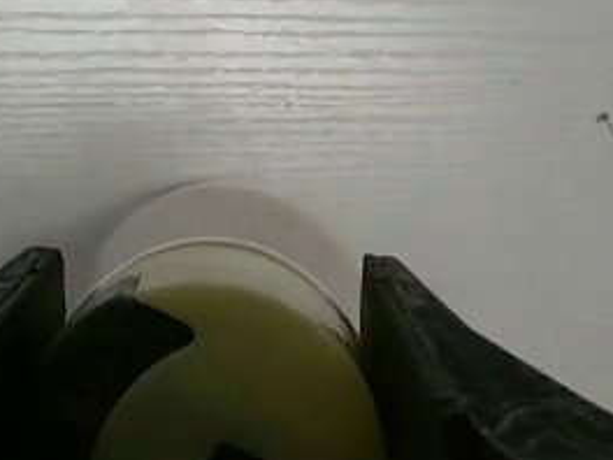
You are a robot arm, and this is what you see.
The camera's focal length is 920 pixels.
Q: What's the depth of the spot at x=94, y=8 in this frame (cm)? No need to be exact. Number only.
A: 21
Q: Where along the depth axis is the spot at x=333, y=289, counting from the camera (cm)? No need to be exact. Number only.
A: 23
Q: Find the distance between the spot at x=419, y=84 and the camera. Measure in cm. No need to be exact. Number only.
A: 23
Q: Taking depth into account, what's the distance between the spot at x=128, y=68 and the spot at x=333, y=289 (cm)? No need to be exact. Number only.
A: 7
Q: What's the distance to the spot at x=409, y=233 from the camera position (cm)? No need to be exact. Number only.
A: 24
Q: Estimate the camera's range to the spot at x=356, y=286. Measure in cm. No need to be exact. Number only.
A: 23
